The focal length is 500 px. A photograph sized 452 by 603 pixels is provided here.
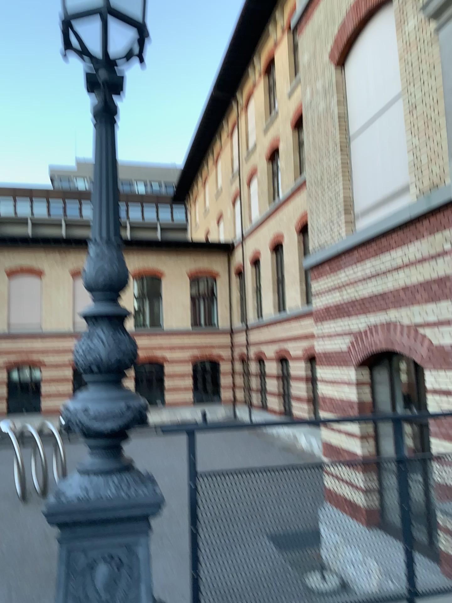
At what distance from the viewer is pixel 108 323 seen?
2.27 metres

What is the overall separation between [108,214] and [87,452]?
3.55ft

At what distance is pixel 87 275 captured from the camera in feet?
7.75

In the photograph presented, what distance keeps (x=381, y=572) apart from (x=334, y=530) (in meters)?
0.30

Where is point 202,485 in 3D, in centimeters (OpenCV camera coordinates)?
(-11, 89, 233)

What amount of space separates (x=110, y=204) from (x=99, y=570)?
62.0 inches

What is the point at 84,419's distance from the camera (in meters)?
2.12

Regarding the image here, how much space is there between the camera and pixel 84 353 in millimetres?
2205

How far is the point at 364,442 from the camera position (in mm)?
2553

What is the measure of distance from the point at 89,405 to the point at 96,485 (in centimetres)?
33

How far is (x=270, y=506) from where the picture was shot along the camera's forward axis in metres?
2.38

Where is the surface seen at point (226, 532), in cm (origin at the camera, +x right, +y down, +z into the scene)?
(0, 110, 231)

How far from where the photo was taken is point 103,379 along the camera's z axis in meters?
2.19

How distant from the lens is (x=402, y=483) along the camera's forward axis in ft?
8.30

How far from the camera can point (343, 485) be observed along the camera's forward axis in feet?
8.23

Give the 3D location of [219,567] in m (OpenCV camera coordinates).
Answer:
(-0.03, 1.23, 2.25)
